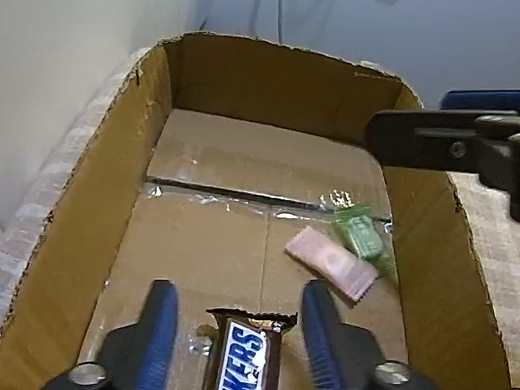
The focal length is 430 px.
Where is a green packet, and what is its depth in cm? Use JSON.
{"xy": [354, 225], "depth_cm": 24.8}
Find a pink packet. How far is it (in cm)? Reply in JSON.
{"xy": [312, 248], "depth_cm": 23.1}
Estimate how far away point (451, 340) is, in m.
0.164
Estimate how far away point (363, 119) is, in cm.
30.0
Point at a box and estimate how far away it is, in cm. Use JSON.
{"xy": [230, 143], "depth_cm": 28.8}
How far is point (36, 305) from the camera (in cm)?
13.4
